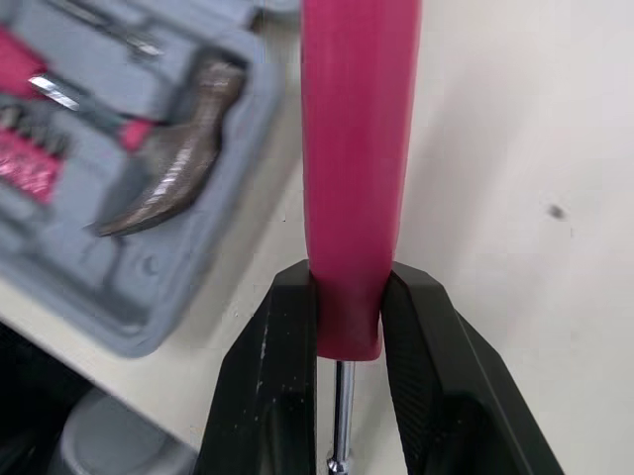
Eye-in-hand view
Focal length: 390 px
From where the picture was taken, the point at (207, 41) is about 0.125 metres away.
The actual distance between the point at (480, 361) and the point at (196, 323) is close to 0.115 metres.
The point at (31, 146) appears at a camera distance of 0.143 metres.
